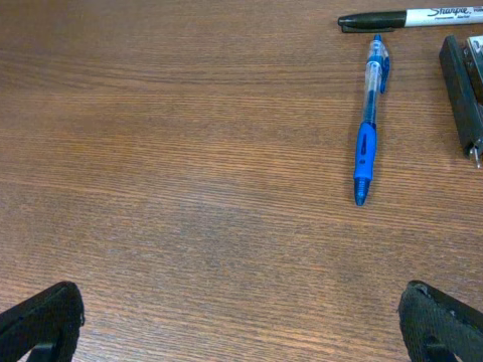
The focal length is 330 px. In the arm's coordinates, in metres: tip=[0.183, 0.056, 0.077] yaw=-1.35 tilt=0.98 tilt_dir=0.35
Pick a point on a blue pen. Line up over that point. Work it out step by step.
Blue pen: at (377, 68)
Spot straight below the gripper: (276, 328)
Gap right in the picture ≈ 0.081 m
Gap up in the picture ≈ 0.167 m
Picture right, in the arm's axes = (cos(yaw), sin(yaw)) = (cos(-1.35), sin(-1.35)) = (0.219, -0.976)
Picture up, in the arm's axes = (-sin(yaw), cos(yaw)) = (0.976, 0.219)
Move = gap right × picture right + gap up × picture up = 0.081 × (0.219, -0.976) + 0.167 × (0.976, 0.219) = (0.181, -0.042) m
Target = tip + move = (0.183, 0.056) + (0.181, -0.042) = (0.364, 0.014) m
Length of the move = √(0.181² + (-0.042)²) = 0.186 m
Lined up before the move (within 0.02 m)? 0.186 ≥ 0.02, so no
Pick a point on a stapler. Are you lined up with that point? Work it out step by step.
Stapler: at (482, 63)
Spot straight below the gripper: (276, 328)
Gap right in the picture ≈ 0.140 m
Gap up in the picture ≈ 0.151 m
Picture right, in the arm's axes = (cos(yaw), sin(yaw)) = (cos(-1.35), sin(-1.35)) = (0.219, -0.976)
Picture up, in the arm's axes = (-sin(yaw), cos(yaw)) = (0.976, 0.219)
Move = gap right × picture right + gap up × picture up = 0.140 × (0.219, -0.976) + 0.151 × (0.976, 0.219) = (0.178, -0.104) m
Target = tip + move = (0.183, 0.056) + (0.178, -0.104) = (0.361, -0.048) m
Length of the move = √(0.178² + (-0.104)²) = 0.206 m
Lined up (within 0.02 m)? 0.206 ≥ 0.02, so no
